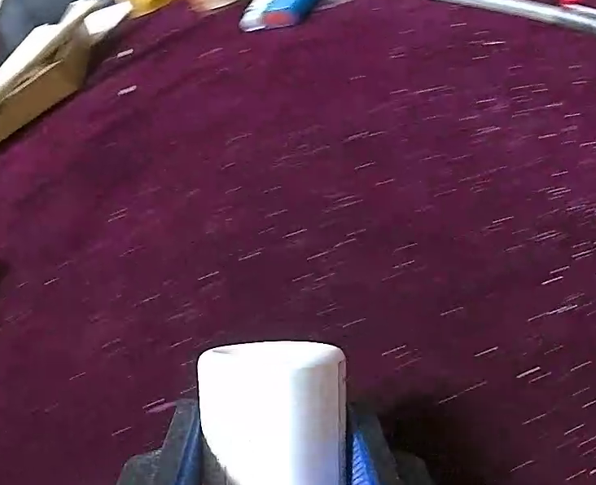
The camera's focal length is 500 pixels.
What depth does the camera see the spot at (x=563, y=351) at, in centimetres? 13 cm.
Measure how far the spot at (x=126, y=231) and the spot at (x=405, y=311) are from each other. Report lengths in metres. 0.16 m.
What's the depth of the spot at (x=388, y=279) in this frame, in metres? 0.17 m.
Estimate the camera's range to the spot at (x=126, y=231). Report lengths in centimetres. 26 cm.
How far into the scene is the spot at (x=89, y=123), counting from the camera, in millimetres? 383 mm.
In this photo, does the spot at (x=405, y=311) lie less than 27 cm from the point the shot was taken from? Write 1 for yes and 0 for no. 1
